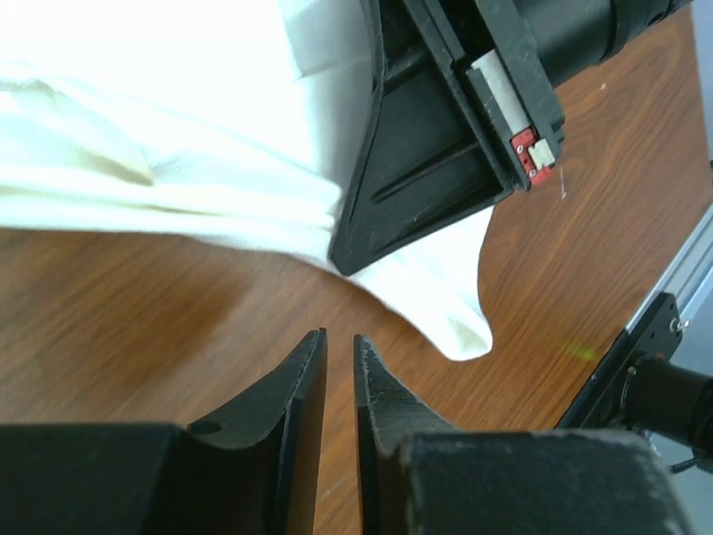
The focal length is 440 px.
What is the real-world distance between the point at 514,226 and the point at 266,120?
180 mm

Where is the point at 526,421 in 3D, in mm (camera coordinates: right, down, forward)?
(127, 117, 337)

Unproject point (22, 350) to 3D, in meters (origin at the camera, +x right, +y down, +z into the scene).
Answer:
(-0.121, 0.028, 0.152)

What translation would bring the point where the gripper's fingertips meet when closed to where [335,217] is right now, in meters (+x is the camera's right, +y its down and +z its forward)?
(-0.004, -0.049, 0.049)

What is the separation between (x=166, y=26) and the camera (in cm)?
16.0

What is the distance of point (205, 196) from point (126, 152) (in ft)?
0.102

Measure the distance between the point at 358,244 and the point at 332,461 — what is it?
126 millimetres

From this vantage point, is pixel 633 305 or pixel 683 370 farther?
pixel 633 305

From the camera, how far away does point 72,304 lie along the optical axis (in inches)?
6.25

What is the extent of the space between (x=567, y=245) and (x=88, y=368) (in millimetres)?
314

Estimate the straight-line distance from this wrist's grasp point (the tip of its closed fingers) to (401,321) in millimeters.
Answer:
105

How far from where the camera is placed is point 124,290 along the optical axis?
0.167 metres

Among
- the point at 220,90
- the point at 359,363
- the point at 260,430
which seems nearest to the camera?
the point at 260,430

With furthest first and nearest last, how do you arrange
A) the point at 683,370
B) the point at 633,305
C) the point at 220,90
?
the point at 633,305 → the point at 683,370 → the point at 220,90

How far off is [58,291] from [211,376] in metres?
0.068

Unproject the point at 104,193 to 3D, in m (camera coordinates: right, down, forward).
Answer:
(-0.093, -0.028, 0.154)

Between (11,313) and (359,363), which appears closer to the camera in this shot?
(359,363)

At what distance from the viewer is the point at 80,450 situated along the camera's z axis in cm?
3.1

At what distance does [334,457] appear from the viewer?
237 mm

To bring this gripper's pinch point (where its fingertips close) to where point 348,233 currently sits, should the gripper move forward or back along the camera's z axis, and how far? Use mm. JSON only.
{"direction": "forward", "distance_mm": 39}

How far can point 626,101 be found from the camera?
1.128 ft

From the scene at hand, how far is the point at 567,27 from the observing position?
15.1 centimetres

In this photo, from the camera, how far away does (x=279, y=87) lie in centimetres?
18.6

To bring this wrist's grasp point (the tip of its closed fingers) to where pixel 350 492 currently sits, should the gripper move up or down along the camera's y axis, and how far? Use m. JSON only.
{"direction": "down", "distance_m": 0.102}

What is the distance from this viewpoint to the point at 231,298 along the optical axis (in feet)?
0.627

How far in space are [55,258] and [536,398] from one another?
0.326 meters

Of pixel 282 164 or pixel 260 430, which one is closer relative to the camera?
pixel 260 430
